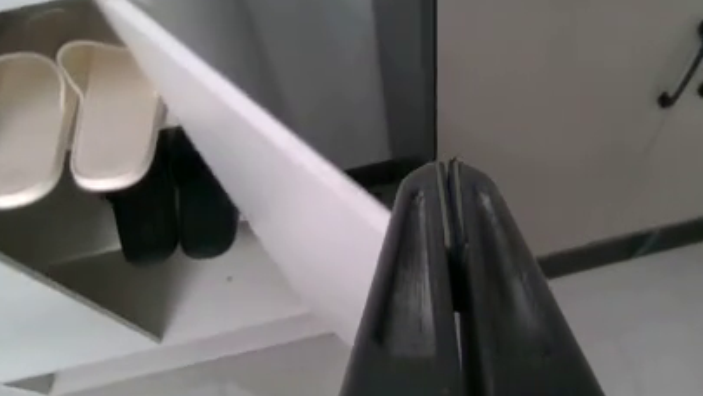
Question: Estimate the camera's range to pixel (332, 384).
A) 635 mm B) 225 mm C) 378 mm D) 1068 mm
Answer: D)

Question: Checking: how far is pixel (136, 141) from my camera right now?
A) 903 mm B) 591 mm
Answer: B)

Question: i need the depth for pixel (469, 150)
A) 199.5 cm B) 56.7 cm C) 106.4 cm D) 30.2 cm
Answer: B)

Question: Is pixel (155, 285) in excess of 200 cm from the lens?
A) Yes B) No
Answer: B)

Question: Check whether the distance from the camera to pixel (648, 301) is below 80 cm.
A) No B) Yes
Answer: A)

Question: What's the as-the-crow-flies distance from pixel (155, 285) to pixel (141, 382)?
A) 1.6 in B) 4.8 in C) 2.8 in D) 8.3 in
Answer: D)

